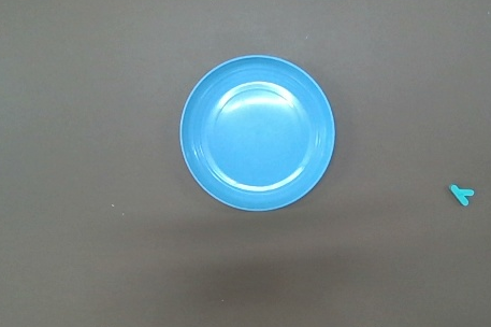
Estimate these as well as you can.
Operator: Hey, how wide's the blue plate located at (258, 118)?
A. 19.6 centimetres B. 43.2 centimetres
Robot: A
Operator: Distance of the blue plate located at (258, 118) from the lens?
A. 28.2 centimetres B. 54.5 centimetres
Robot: B
